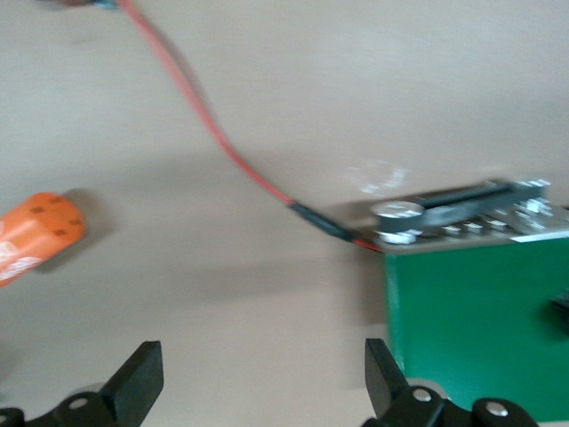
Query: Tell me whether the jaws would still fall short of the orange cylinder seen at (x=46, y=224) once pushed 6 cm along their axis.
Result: Yes.
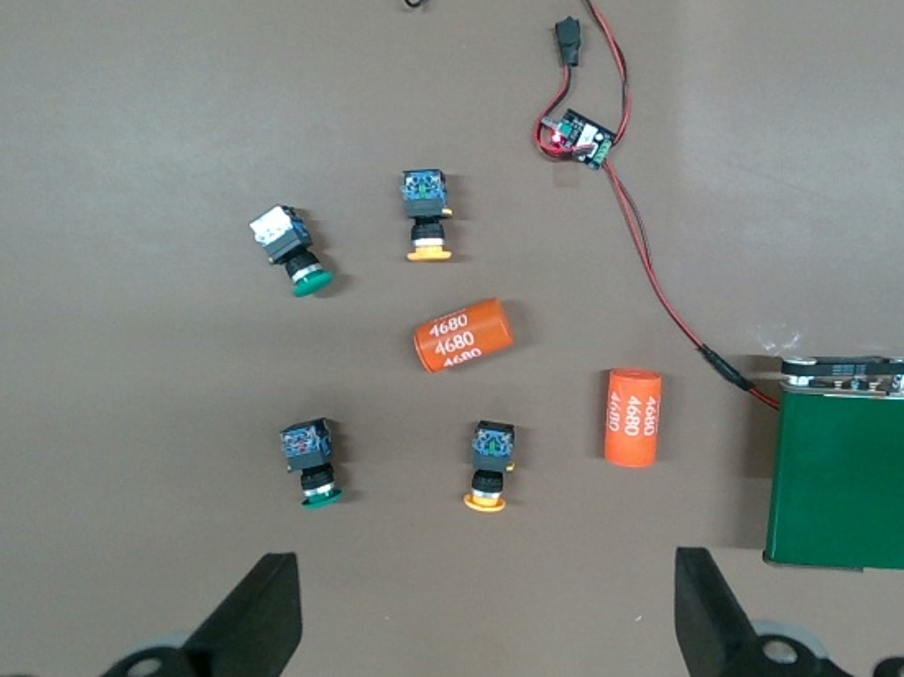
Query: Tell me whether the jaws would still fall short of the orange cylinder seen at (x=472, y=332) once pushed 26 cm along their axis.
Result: Yes.
